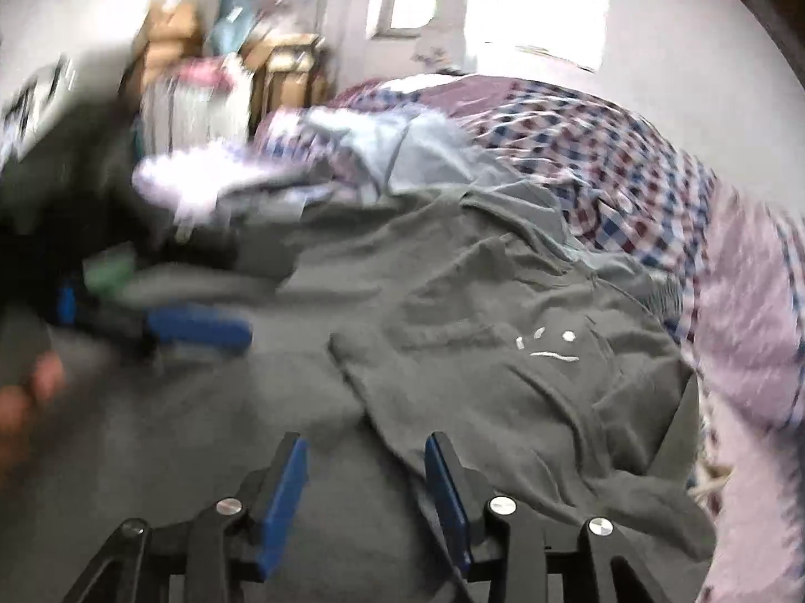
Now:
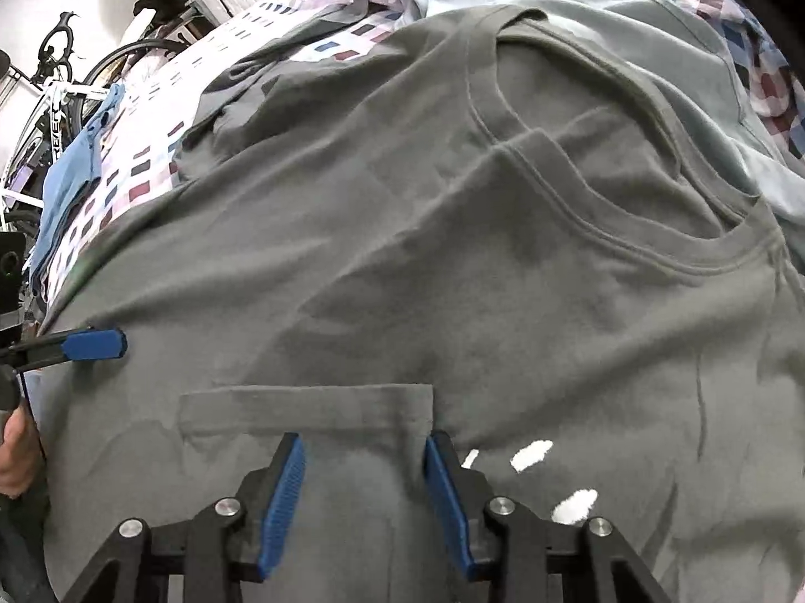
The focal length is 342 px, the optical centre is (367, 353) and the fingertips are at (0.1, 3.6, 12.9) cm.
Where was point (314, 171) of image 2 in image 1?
[360, 255]
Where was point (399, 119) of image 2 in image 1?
[414, 235]
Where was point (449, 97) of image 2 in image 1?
[442, 227]
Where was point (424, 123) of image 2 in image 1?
[431, 237]
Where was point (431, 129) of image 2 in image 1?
[437, 239]
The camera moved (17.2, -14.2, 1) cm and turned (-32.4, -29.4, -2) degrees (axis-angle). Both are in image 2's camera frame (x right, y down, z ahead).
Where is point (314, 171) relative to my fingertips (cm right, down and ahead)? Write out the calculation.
Match in image 1: (360, 255)
Lens distortion: large, but it mostly cancels out here
Corrected for the turn = (360, 255) rotated by (32.4, 29.4, 2) degrees = (617, -87)
Shift in x = 617 - 314 = 303 px
Pixels from centre = 617 - 367 = 250 px
Depth = (focal length * move right - pixels from centre * move ahead) / shift = (342 * 17.2 - 250 * 1) / 303 = (5882.4 - 250) / 303 = 5632.4 / 303 = 18.6 cm
Right of the camera: about -3.2 cm
Down from the camera: about -11.1 cm
Offset = (right, down, depth) - fingertips = (-3.2, -11.1, 18.6) - (0.1, 3.6, 12.9) = (-3.3, -14.7, 5.7) cm
Between the fingers? no
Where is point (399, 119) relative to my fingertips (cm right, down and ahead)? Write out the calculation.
Match in image 1: (414, 235)
Lens distortion: large, but it mostly cancels out here
Corrected for the turn = (414, 235) rotated by (32.4, 29.4, 2) degrees = (764, -197)
Shift in x = 764 - 399 = 365 px
Pixels from centre = 764 - 367 = 397 px
Depth = (focal length * move right - pixels from centre * move ahead) / shift = (342 * 17.2 - 397 * 1) / 365 = (5882.4 - 397) / 365 = 5485.4 / 365 = 15.0 cm
Right of the camera: about 1.7 cm
Down from the camera: about -12.4 cm
Offset = (right, down, depth) - fingertips = (1.7, -12.4, 15.0) - (0.1, 3.6, 12.9) = (1.6, -16.0, 2.1) cm
Between the fingers? no
